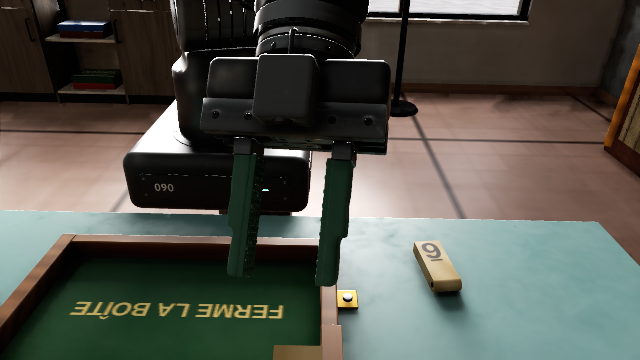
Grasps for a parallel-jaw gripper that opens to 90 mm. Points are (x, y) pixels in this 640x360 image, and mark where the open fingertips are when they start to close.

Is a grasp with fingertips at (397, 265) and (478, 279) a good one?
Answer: Yes

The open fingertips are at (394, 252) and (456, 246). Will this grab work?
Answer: Yes

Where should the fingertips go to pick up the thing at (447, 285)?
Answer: [[412, 270], [459, 267]]

